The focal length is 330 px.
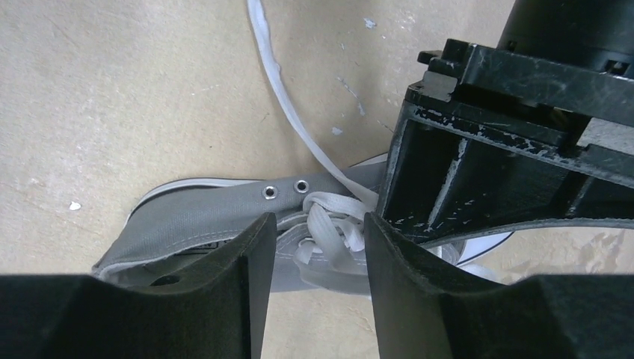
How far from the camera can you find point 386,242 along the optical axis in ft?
0.340

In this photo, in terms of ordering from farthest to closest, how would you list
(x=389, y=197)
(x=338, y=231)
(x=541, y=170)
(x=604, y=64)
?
1. (x=338, y=231)
2. (x=389, y=197)
3. (x=541, y=170)
4. (x=604, y=64)

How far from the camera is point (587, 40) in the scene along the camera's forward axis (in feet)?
0.278

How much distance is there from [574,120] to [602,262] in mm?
288

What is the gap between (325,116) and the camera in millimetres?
212

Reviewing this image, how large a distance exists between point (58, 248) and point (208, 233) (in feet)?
0.365

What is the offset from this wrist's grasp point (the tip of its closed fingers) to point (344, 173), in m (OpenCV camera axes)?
(0.014, -0.022, 0.038)

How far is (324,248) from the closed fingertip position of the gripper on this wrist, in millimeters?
17

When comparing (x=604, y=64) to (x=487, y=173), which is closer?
(x=604, y=64)

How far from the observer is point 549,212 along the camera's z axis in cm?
11.1

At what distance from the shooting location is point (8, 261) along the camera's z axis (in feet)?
0.618

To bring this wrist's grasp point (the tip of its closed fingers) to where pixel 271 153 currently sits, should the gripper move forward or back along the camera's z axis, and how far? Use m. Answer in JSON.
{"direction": "forward", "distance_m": 0.059}

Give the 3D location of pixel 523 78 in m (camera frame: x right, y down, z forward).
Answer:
(0.053, -0.028, 0.084)

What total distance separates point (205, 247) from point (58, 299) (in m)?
0.129

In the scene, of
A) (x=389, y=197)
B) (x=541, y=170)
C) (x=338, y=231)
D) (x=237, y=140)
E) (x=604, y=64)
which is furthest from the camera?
(x=237, y=140)

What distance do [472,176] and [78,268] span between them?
0.226 meters

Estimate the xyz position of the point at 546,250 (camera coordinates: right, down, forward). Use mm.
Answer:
(193, 56, 276)

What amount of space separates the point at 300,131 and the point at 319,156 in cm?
2.1

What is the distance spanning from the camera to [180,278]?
75mm

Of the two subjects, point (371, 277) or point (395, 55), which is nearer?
point (371, 277)

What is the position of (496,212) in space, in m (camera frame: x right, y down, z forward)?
(0.066, 0.010, 0.123)

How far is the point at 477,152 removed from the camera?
0.116 m

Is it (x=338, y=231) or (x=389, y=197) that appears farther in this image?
(x=338, y=231)

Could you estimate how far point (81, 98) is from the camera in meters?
0.180

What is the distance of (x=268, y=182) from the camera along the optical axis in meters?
0.174

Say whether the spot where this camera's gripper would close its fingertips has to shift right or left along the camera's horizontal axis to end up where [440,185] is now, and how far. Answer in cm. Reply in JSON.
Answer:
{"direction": "right", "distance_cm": 4.8}

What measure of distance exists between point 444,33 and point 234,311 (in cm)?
21.9
